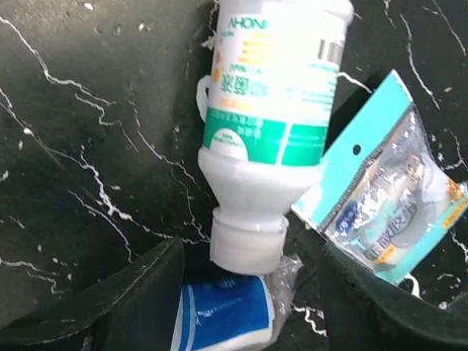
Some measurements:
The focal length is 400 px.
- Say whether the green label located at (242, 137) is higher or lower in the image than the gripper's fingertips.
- higher
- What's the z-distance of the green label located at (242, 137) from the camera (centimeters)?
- 12.7 cm
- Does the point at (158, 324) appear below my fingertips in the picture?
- yes
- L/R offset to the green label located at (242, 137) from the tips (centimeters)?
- 0.2 cm left
